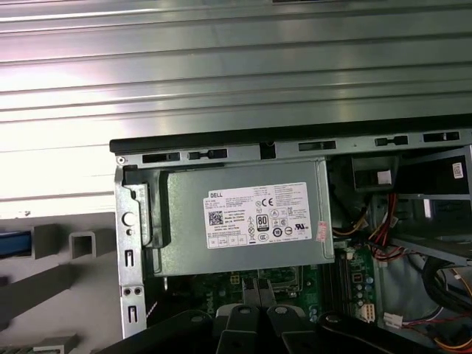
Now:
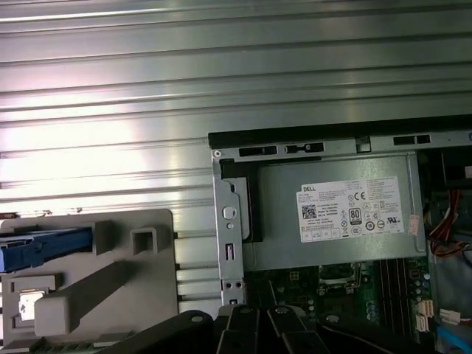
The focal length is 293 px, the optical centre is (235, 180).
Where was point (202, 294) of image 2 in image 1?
hidden
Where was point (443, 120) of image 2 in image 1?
[349, 126]
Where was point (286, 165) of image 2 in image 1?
[193, 171]
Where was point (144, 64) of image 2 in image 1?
[92, 68]
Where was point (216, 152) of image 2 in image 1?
[119, 158]
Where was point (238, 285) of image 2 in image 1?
[137, 291]
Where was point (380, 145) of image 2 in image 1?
[285, 151]
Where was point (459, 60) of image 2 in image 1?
[408, 63]
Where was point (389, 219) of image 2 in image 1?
[296, 225]
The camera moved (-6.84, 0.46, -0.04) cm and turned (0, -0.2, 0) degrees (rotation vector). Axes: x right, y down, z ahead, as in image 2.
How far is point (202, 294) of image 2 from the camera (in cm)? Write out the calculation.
In image 1: hidden, so can't triangulate
Depth ≈ 36.9 cm
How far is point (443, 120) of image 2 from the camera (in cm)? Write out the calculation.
In image 1: (349, 126)
Lens distortion: small
Without the rotation = (349, 126) rotated by (0, 0.2, 0) degrees = (350, 126)
Disparity in x = 350 - 443 = -93 px
Pixels from centre = 350 - 235 = 115 px
Depth = (focal length · move right - pixels from centre · move ahead) / disparity = (293 · (-6.84) - 115 · (-0.04)) / (-93) = (-2004.12 - (-4.6)) / (-93) = -1999.52 / (-93) = 21.5 cm
